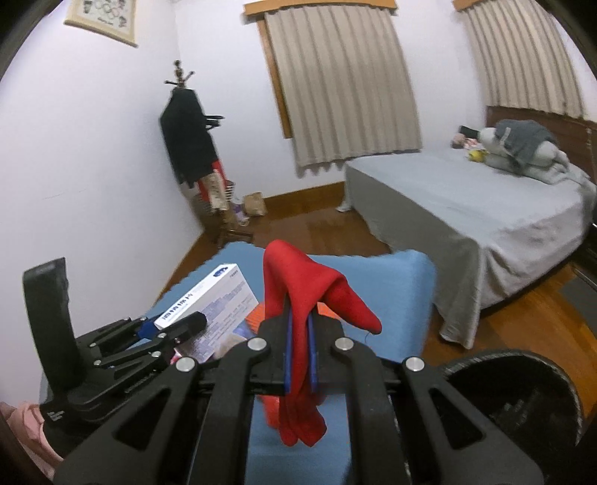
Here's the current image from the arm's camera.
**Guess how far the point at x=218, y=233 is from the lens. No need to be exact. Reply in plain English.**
Relative to the camera, the point at x=218, y=233 sits at a depth of 209 centimeters.

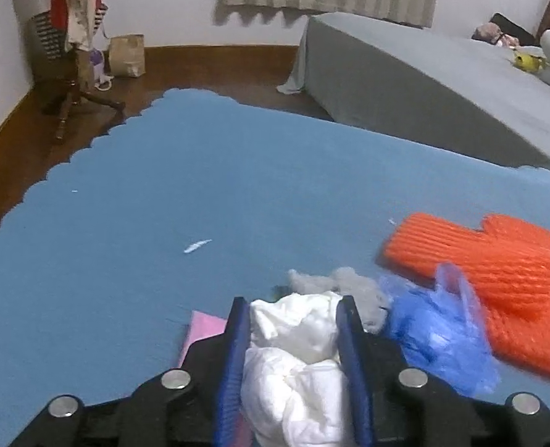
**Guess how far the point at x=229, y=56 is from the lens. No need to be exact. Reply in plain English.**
Relative to the camera, the point at x=229, y=56 sits at a depth of 225 centimeters.

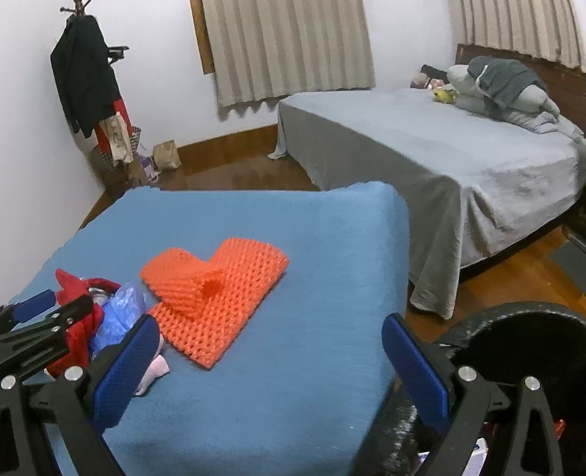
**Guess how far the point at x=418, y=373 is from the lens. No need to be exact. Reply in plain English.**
Relative to the camera, the point at x=418, y=373 sits at a depth of 8 centimeters.

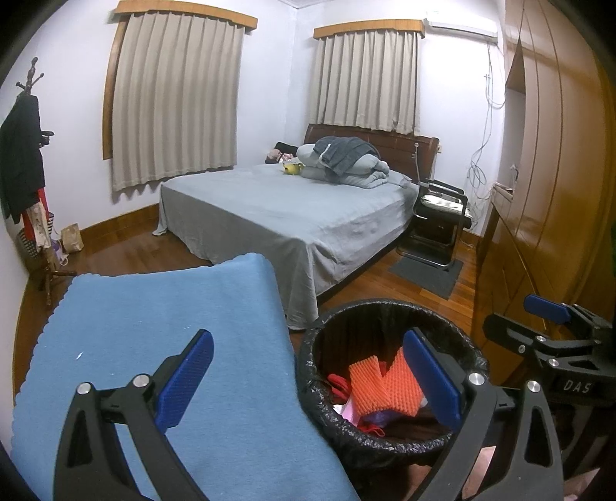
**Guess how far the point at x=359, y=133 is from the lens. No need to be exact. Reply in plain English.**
Relative to the camera, the point at x=359, y=133 sits at a depth of 249 centimeters.

